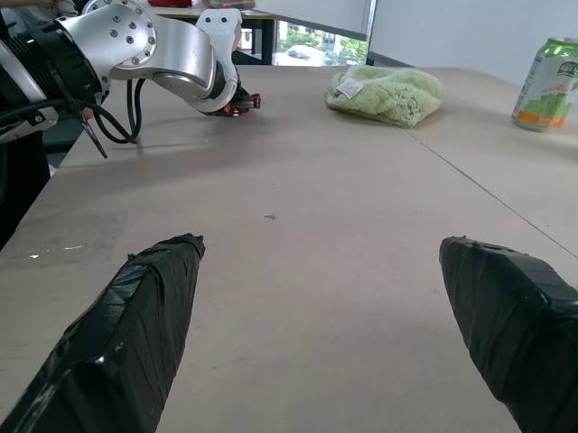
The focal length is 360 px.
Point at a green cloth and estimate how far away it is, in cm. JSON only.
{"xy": [396, 96], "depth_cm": 44.3}
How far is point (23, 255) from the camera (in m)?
0.228
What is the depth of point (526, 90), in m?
0.468
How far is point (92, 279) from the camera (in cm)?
21.4
